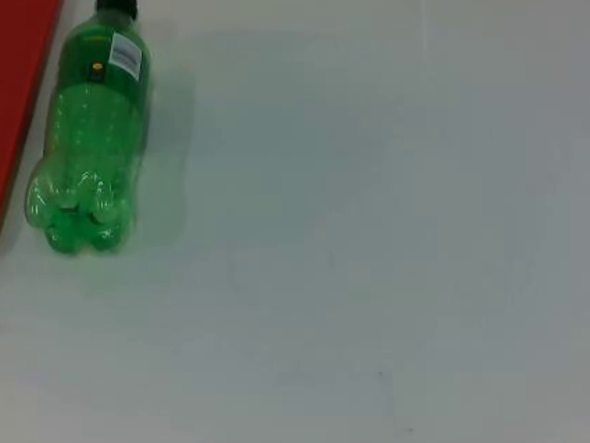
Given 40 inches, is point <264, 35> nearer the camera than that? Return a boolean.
true
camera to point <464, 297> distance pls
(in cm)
around 48.6 centimetres
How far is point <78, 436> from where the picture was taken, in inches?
around 16.6 inches
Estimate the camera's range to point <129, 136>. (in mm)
around 531 millimetres
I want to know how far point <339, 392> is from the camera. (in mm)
around 440 millimetres
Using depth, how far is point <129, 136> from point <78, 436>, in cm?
around 19.7 centimetres
